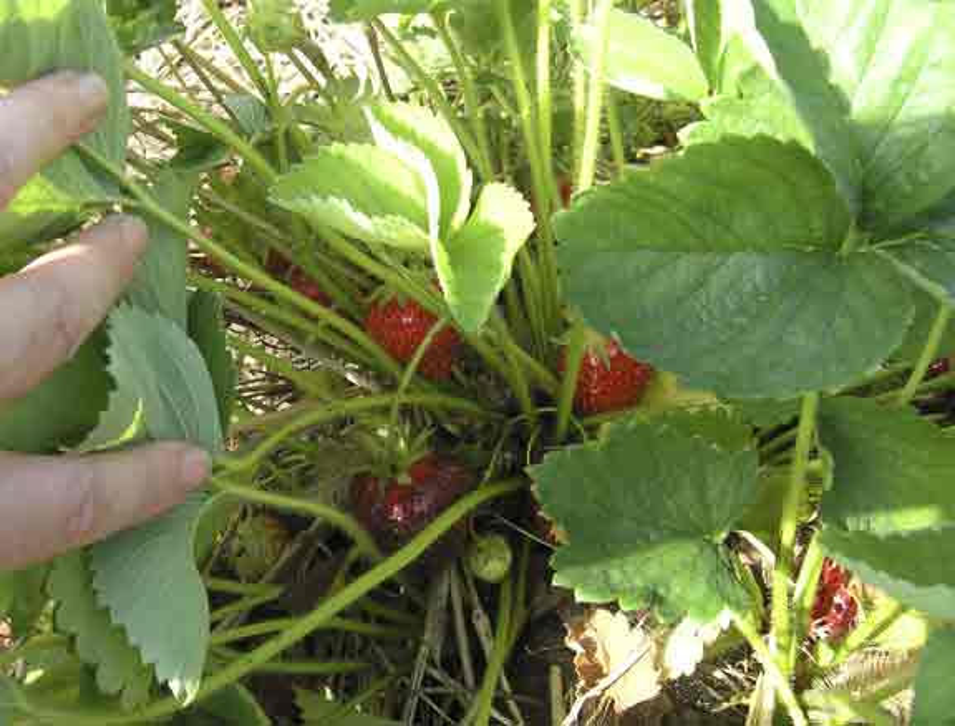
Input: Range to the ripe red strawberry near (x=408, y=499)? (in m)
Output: Estimated at 0.435 m.
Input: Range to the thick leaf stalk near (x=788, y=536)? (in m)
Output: Estimated at 0.384 m.
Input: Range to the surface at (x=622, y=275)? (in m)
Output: Estimated at 0.351 m.
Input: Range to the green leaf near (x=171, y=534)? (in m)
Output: Estimated at 0.366 m.
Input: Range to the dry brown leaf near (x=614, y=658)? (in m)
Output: Estimated at 0.419 m.
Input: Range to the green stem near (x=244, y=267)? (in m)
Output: Estimated at 0.413 m.
